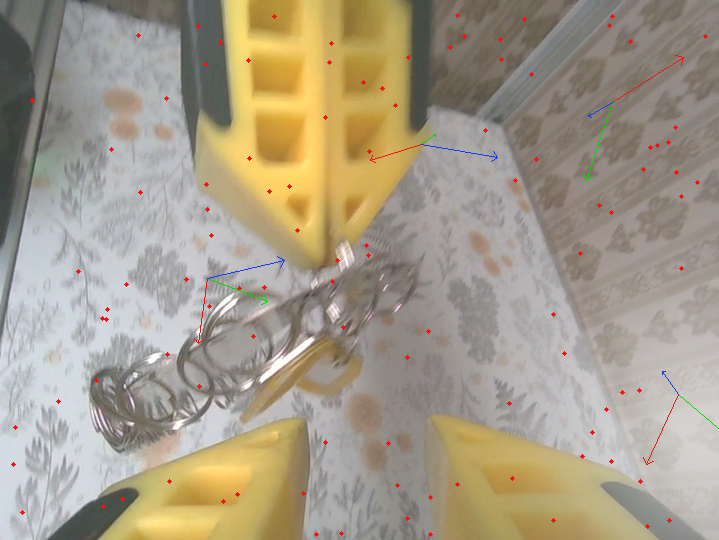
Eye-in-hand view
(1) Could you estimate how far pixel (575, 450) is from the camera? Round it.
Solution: 22 in.
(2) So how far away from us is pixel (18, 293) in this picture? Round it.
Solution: 14 in.
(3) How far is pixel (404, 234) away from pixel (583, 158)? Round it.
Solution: 15 in.
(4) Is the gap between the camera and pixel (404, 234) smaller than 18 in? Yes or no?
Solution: No.
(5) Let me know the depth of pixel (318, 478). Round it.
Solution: 16 in.
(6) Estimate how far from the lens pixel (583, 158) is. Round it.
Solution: 29 in.
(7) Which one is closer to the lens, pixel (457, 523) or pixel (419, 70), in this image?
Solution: Pixel (457, 523).
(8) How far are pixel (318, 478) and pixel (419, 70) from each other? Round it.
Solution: 15 in.
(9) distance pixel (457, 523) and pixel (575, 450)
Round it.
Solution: 23 in.
